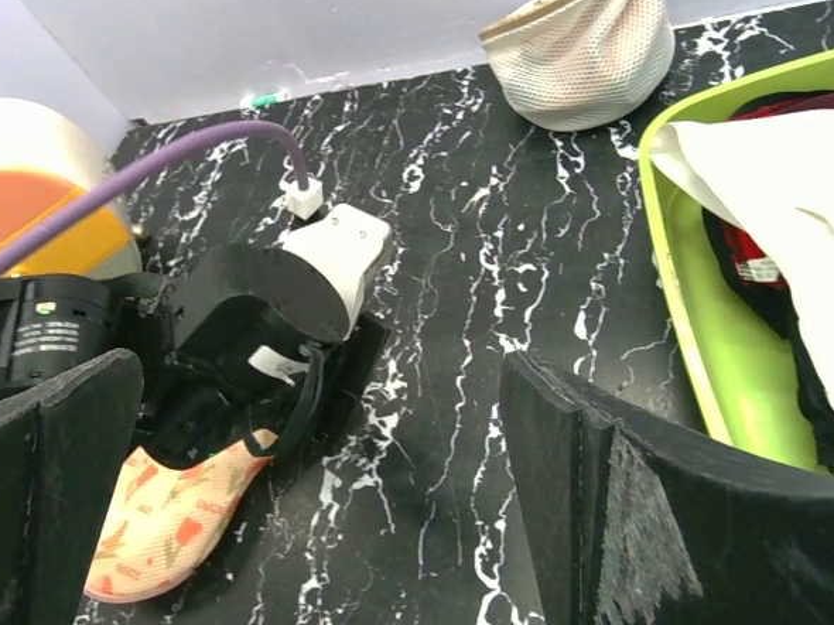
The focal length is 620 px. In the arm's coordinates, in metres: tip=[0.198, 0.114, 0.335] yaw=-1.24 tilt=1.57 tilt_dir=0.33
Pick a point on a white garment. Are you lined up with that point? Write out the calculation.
White garment: at (827, 180)
Going straight down, the gripper lands at: (558, 619)
Error right in the picture ≈ 0.213 m
Error up in the picture ≈ 0.179 m
Picture right, in the arm's axes = (cos(yaw), sin(yaw)) = (cos(-1.24), sin(-1.24)) = (0.325, -0.946)
Picture up, in the arm's axes = (-sin(yaw), cos(yaw)) = (0.946, 0.325)
Move = error right × picture right + error up × picture up = 0.213 × (0.325, -0.946) + 0.179 × (0.946, 0.325) = (0.239, -0.143) m
Target = tip + move = (0.198, 0.114) + (0.239, -0.143) = (0.437, -0.029) m
Length of the move = √(0.239² + (-0.143)²) = 0.279 m
Lined up (within 0.02 m)? 0.279 ≥ 0.02, so no
